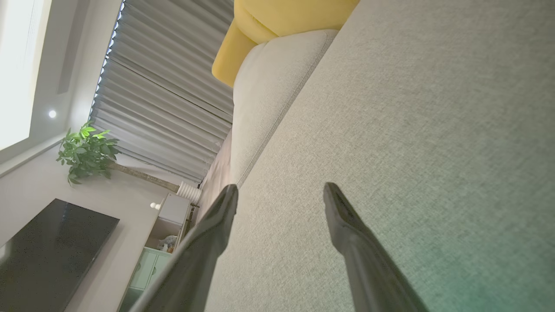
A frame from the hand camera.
Operator: Which sits further from the lens, the spot at pixel [94, 211] or the spot at pixel [223, 274]?
A) the spot at pixel [223, 274] B) the spot at pixel [94, 211]
Robot: B) the spot at pixel [94, 211]
Operator: Depth reading at the spot at pixel [278, 24]?
A) 106.9 cm B) 52.1 cm C) 219.2 cm
Robot: A) 106.9 cm
Operator: Based on this photo, what's the distance between the spot at pixel [94, 211] and the spot at pixel [475, 152]?
A) 333.3 cm B) 159.0 cm
Robot: A) 333.3 cm
Operator: what is distance of the spot at pixel [135, 247] to the camera
A) 180.2 cm B) 354.3 cm C) 128.5 cm D) 252.6 cm
Robot: D) 252.6 cm
Operator: whats closer to the camera the spot at pixel [475, 152] or the spot at pixel [399, 73]
A) the spot at pixel [399, 73] B) the spot at pixel [475, 152]
Robot: B) the spot at pixel [475, 152]
Operator: depth of the spot at pixel [130, 125]
A) 933.9 cm B) 351.7 cm C) 573.1 cm D) 1521.8 cm
Robot: B) 351.7 cm
